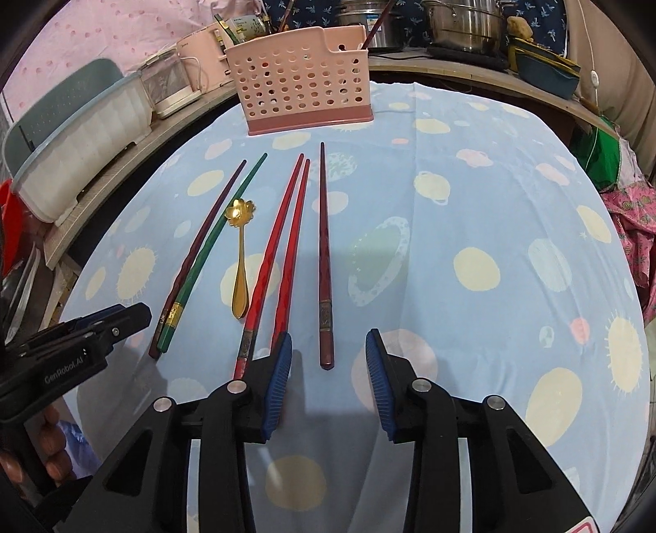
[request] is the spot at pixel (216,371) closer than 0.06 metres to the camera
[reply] no
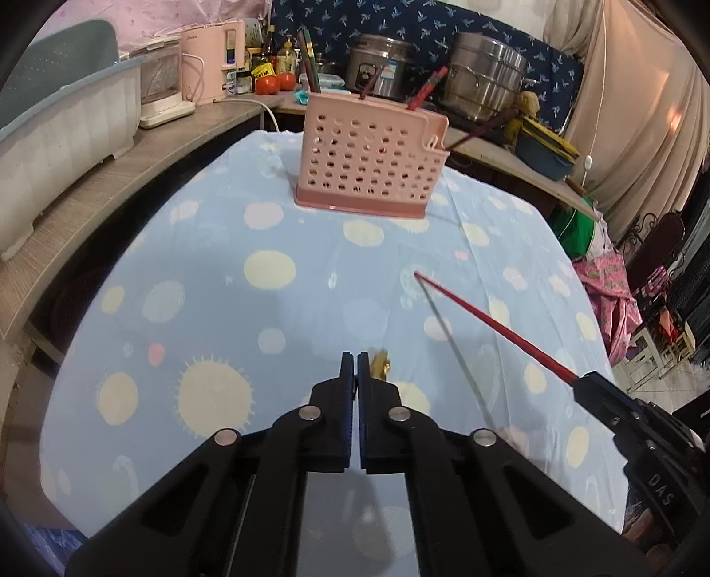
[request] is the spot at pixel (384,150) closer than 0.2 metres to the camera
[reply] no
